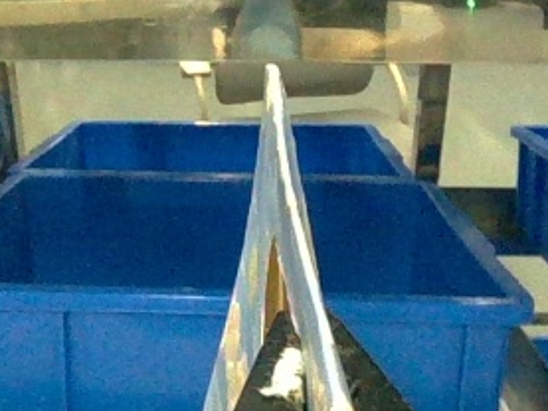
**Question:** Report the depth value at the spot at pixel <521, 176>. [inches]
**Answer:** 46.7

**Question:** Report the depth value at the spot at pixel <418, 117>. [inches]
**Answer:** 46.6

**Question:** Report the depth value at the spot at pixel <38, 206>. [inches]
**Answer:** 35.0

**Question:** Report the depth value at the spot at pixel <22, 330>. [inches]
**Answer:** 22.7

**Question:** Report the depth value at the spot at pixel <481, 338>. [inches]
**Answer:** 23.0

